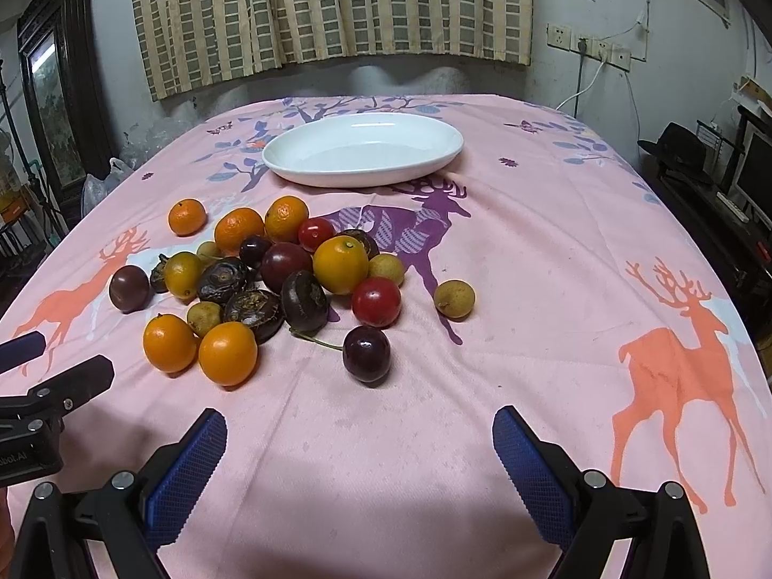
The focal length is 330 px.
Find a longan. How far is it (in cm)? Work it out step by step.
Location: (454, 298)
Edges: (434, 293), (474, 306)
Size in the image = √((474 − 434)² + (306 − 293)²) = 42 px
Actual size ≈ 2.7 cm
Distance = focal length × actual size ÷ size in the image = 330 × 2.7 ÷ 42 = 21.2 cm
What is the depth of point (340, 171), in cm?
29.5
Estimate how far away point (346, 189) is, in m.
0.33
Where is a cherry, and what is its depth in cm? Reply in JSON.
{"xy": [366, 353], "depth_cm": 17.3}
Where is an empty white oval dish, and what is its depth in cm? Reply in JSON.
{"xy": [362, 149], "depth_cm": 41.8}
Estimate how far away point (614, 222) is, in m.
0.26
